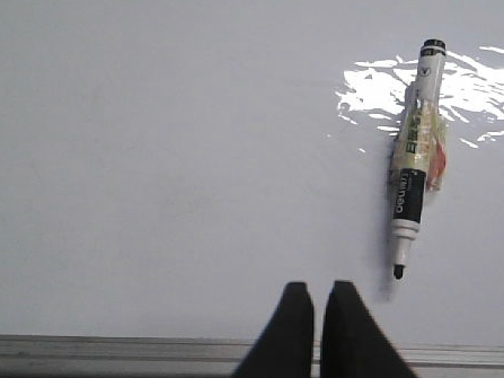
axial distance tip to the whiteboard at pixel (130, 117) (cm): 21.7
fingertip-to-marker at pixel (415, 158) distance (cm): 19.2
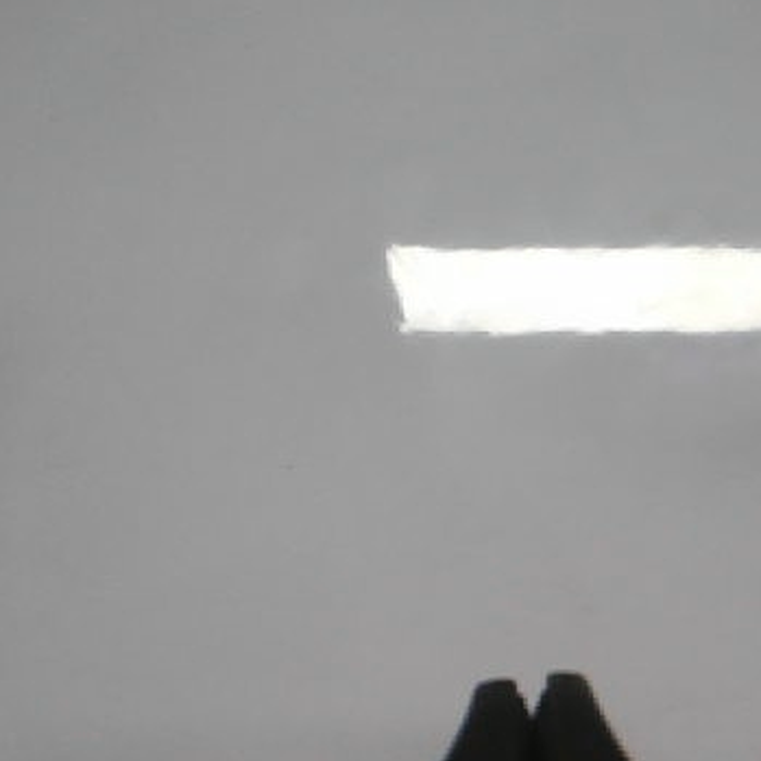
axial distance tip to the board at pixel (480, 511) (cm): 17.2
